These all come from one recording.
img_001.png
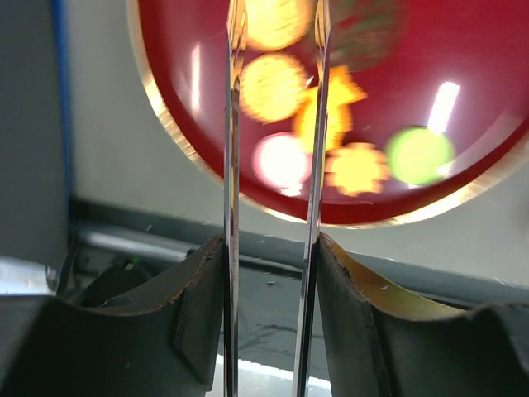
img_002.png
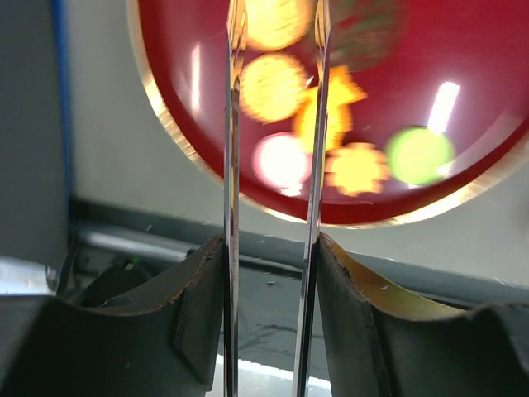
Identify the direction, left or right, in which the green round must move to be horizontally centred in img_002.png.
Left
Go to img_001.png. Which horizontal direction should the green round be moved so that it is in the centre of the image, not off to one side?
Left
